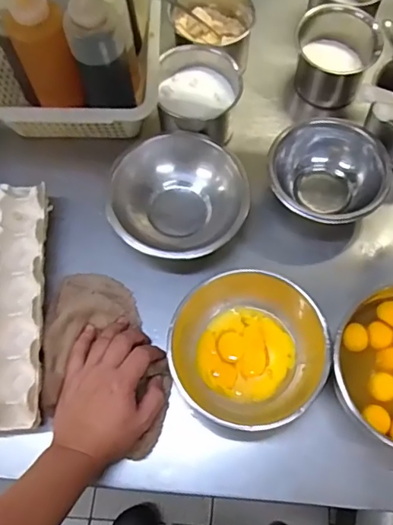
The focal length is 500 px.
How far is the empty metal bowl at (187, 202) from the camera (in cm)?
63.7
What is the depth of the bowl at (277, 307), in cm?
55.6
